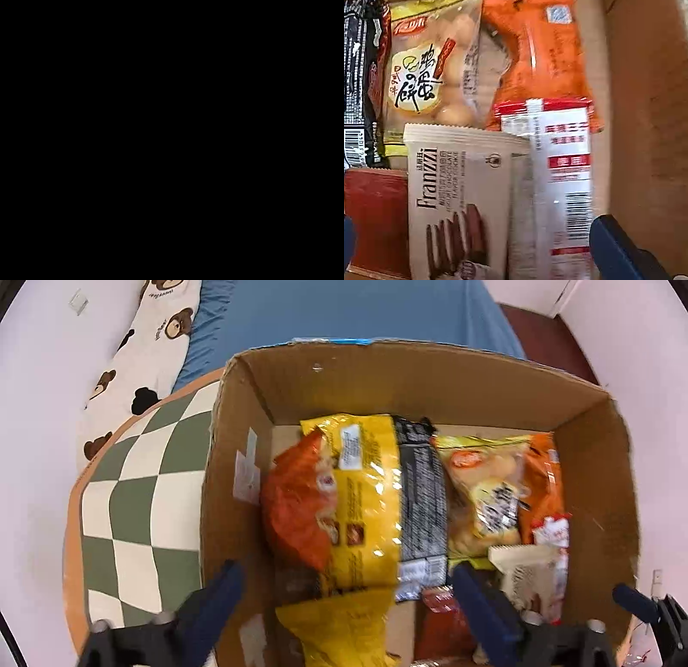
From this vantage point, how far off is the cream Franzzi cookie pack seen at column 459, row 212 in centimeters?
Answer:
18.0 centimetres
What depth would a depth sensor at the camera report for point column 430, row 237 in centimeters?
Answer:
18.1 centimetres
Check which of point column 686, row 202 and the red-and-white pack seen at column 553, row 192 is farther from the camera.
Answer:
The red-and-white pack seen at column 553, row 192
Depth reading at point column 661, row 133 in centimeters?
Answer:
15.8 centimetres
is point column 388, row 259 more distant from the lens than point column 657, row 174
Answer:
Yes
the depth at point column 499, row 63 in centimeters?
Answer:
22.1 centimetres
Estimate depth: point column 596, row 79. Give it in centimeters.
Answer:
22.5 centimetres
